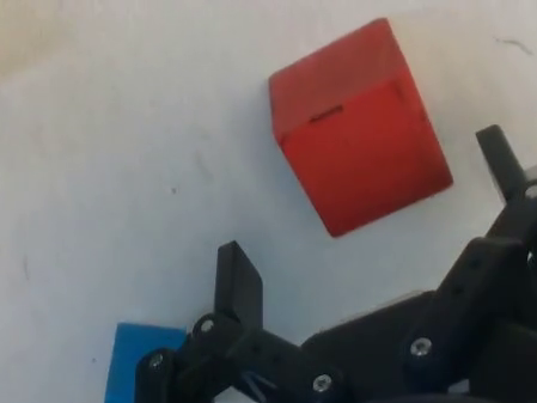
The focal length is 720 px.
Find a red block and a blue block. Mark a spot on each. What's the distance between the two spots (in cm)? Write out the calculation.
Red block: pixel (355, 136), depth ≈ 24.5 cm
Blue block: pixel (136, 341), depth ≈ 35.7 cm
Offset across the image ≈ 11.9 cm
Depth offset = 35.7 - 24.5 = 11.2 cm
Total distance = √(offset across the image² + depth offset²) = √(11.9² + 11.2²) = 16.3 cm
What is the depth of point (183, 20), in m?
0.27
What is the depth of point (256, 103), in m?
0.29
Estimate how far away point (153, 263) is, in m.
0.34
